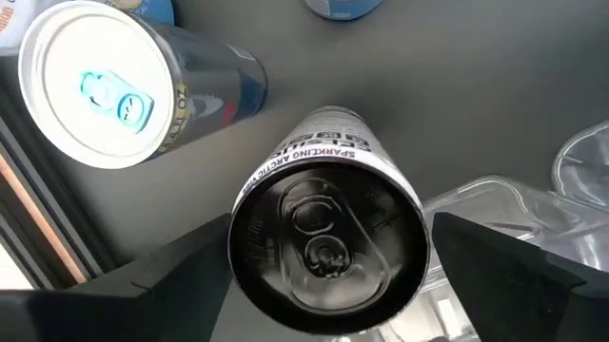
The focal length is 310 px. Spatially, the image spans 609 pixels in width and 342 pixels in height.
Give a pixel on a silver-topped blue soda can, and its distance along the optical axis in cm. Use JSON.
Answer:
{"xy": [105, 81], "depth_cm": 9.4}

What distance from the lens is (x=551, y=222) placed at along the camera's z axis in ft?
0.758

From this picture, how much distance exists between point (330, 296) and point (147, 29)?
0.093m

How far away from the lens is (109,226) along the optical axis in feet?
0.900

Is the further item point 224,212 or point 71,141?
point 224,212

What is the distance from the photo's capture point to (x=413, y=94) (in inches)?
8.47

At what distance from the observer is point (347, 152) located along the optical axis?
0.250 feet

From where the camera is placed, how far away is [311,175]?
0.256 ft

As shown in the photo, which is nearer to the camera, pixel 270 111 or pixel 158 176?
pixel 270 111

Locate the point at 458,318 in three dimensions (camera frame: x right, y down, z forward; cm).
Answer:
(13.1, 12.5, 26.4)

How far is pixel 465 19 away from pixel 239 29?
0.496 feet

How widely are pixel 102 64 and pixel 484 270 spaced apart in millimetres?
123

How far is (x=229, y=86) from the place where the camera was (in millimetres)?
144

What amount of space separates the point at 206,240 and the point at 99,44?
0.067 meters

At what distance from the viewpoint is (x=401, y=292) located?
8.5 cm

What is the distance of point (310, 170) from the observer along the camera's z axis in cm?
7.8

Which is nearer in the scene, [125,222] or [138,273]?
[138,273]

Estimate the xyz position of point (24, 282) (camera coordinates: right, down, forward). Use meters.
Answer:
(-0.253, 0.097, 0.274)
